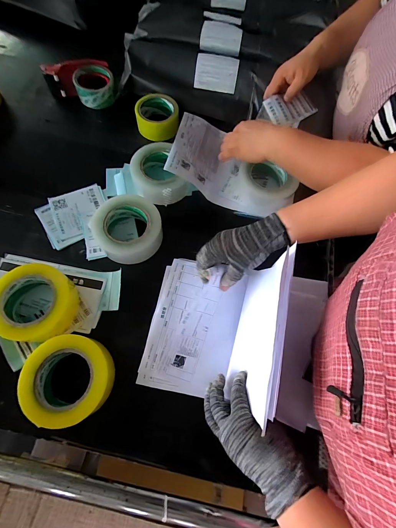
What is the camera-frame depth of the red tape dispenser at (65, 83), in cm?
62.8
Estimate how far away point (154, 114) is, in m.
0.583
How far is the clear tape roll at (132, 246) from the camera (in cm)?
48.7
